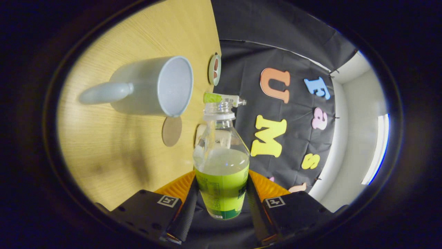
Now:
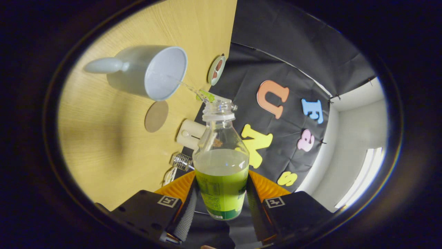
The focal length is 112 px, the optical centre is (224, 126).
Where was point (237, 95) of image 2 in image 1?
[241, 89]
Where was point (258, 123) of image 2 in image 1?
[269, 112]
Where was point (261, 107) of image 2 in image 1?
[267, 96]
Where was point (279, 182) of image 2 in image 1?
[304, 167]
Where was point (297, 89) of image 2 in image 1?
[296, 71]
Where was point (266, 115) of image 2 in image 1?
[274, 102]
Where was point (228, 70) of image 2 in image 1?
[226, 66]
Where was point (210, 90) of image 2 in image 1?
[214, 91]
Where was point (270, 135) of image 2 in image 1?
[283, 121]
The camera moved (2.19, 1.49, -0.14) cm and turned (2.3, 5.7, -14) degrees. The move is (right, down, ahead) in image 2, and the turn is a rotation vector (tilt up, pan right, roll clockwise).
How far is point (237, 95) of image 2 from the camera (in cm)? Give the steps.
Match in image 1: (241, 89)
Lens distortion: too large to triangulate
Depth by eye ≈ 76.5 cm
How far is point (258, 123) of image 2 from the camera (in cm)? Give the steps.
Match in image 1: (269, 112)
Lens distortion: small
Corrected for the turn = (269, 112) rotated by (-2.3, -5.7, 14) degrees = (258, 126)
Disparity in y = 126 - 123 = 3 px, too small to triangulate
Depth by eye ≈ 80.4 cm
